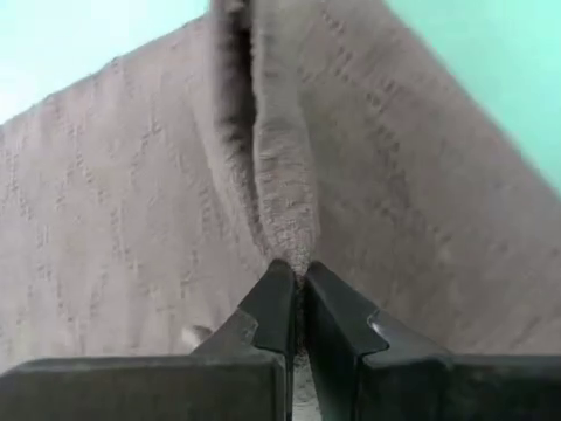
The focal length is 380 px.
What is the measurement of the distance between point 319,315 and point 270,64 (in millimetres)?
108

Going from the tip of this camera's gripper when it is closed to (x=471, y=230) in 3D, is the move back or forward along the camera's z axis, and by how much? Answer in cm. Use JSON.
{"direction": "forward", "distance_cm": 6.2}

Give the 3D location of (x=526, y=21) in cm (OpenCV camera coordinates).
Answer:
(12.1, -9.3, 19.2)

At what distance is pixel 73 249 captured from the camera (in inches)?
9.94

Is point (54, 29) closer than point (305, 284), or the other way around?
point (305, 284)

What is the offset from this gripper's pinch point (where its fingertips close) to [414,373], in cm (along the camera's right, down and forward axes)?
(1.0, -0.2, -6.6)

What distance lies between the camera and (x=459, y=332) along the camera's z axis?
6.48 inches

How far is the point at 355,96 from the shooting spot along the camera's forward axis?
193 mm

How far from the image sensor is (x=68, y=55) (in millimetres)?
306

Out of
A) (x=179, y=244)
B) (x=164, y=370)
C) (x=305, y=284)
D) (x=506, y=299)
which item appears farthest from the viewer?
(x=179, y=244)

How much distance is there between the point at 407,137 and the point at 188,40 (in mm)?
166

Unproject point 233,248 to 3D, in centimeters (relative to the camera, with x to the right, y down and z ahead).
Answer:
(-2.7, 2.1, 21.3)

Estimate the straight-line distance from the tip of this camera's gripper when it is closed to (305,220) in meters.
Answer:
0.019

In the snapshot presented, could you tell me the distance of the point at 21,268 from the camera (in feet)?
0.872

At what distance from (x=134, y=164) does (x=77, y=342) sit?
4.75 inches

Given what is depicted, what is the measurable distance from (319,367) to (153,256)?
171mm

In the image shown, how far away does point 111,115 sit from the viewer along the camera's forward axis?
26.7 cm

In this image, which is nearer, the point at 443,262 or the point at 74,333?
the point at 443,262

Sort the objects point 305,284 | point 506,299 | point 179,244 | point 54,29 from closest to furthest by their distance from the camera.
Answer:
point 305,284 → point 506,299 → point 179,244 → point 54,29

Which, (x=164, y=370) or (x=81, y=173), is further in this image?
(x=81, y=173)

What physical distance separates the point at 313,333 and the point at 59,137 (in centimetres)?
27.6

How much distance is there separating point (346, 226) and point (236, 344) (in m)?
0.122

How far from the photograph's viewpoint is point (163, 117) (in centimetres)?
25.1

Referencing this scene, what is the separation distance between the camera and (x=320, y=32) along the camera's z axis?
0.656 feet

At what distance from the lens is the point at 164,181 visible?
238 millimetres

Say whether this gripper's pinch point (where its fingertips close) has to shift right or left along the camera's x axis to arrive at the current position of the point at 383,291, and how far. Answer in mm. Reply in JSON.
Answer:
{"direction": "right", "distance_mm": 41}

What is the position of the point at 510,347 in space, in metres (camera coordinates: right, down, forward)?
(0.094, 0.057, 0.158)
